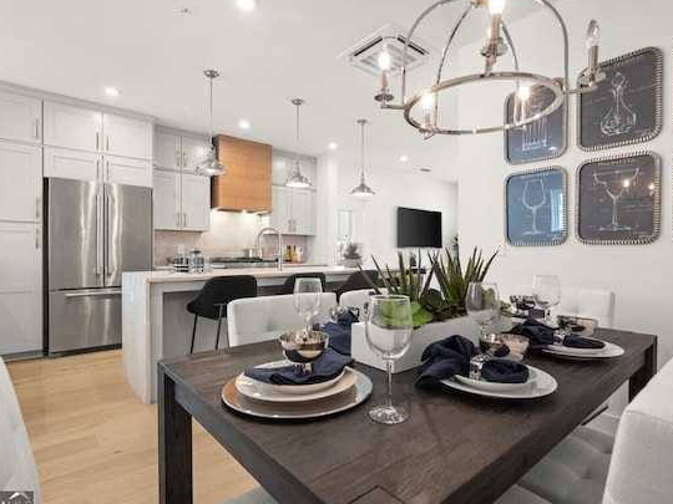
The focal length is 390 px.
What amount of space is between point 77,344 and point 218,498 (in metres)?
3.05

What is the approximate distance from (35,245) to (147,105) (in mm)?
1765

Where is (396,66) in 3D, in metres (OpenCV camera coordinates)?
(0.49, -1.50, 3.10)

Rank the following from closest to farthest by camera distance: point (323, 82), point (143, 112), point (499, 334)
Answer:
point (499, 334) → point (323, 82) → point (143, 112)

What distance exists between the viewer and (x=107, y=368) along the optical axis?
11.3 feet

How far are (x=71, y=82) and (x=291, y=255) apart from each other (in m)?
3.40

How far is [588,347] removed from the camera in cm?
112

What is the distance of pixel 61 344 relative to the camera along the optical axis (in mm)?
3847

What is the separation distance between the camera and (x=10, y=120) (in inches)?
146

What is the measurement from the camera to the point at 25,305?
3.77 metres

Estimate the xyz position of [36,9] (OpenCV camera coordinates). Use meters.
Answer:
(-1.93, -1.57, 2.58)

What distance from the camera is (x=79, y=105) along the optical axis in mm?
4026

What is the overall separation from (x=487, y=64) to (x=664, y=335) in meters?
1.72

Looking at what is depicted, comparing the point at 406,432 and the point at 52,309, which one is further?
the point at 52,309

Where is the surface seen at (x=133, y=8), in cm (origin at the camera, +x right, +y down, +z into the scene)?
(-128, -156, 251)

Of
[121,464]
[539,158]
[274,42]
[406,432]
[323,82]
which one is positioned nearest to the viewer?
[406,432]

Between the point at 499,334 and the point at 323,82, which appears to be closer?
the point at 499,334

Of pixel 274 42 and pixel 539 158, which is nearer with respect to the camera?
pixel 539 158

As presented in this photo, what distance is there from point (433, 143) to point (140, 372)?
4639 mm

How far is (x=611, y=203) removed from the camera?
2101 mm

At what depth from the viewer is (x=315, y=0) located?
241cm

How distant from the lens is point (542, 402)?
0.79 meters

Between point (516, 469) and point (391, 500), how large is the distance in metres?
0.27
